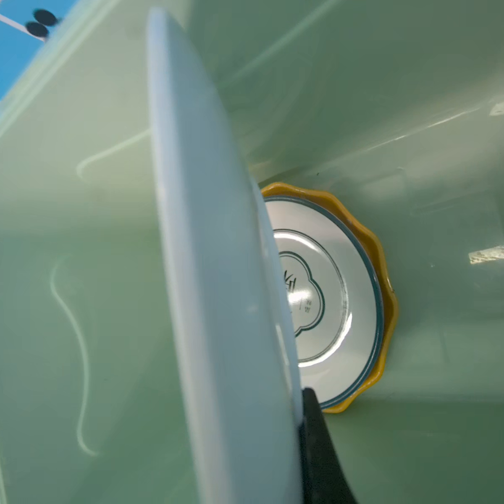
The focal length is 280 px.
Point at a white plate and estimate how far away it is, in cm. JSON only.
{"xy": [330, 275], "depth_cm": 21.8}
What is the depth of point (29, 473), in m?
0.169
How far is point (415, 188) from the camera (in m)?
0.220
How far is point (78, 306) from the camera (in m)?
0.203
